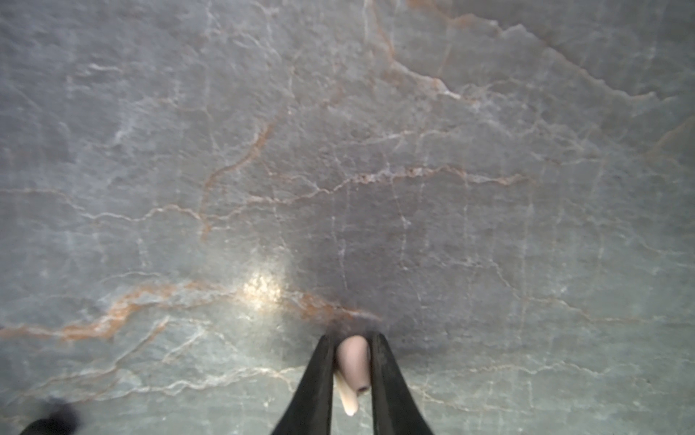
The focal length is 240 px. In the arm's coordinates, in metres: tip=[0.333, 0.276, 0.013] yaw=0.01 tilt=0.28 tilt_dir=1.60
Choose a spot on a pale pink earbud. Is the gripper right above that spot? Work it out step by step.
Pale pink earbud: pixel (353, 379)
Going straight down, the gripper lands at: (348, 348)
Error right in the picture ≈ 0.002 m
Error up in the picture ≈ -0.008 m
Picture right, in the arm's axes = (cos(yaw), sin(yaw)) = (cos(0.01), sin(0.01)) = (1.000, 0.010)
Picture up, in the arm's axes = (-sin(yaw), cos(yaw)) = (-0.010, 1.000)
Move = error right × picture right + error up × picture up = 0.002 × (1.000, 0.010) + (-0.008) × (-0.010, 1.000) = (0.002, -0.008) m
Target = tip + move = (0.333, 0.276) + (0.002, -0.008) = (0.335, 0.268) m
Length of the move = √(0.002² + (-0.008)²) = 0.008 m
Lined up (within 0.02 m)? 0.008 < 0.02, so yes
